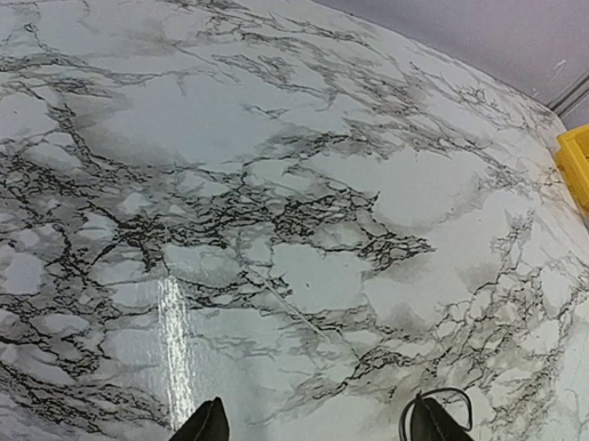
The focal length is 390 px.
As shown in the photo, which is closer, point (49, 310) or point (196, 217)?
point (49, 310)

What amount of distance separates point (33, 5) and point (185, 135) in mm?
188

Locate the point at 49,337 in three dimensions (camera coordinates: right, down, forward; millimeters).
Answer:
(-107, 51, 140)

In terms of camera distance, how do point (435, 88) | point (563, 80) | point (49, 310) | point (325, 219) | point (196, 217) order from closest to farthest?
point (49, 310) → point (196, 217) → point (325, 219) → point (435, 88) → point (563, 80)

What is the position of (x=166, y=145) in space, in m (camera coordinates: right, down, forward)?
(-0.076, -0.044, 0.217)

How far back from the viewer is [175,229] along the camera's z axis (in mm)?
193

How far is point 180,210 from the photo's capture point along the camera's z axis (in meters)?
0.20

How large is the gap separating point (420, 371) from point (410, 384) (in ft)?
0.04

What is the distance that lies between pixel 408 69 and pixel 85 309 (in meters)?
0.40

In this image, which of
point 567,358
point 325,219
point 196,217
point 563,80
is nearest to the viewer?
point 196,217

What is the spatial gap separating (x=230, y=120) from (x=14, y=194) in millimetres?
143

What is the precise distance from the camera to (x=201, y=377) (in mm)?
161

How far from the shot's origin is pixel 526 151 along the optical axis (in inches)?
17.76

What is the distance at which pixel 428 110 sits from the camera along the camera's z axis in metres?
0.37

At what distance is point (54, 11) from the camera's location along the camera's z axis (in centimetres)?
23.4

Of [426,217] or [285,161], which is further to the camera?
[426,217]

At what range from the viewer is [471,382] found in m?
0.22

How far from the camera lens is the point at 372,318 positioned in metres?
0.21

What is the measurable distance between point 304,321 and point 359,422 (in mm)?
61

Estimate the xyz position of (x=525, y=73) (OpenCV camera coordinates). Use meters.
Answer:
(0.428, -0.276, 0.595)

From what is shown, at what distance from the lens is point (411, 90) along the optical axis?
1.247 feet

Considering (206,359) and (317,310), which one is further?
(317,310)

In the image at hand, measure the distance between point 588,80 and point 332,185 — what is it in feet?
2.41
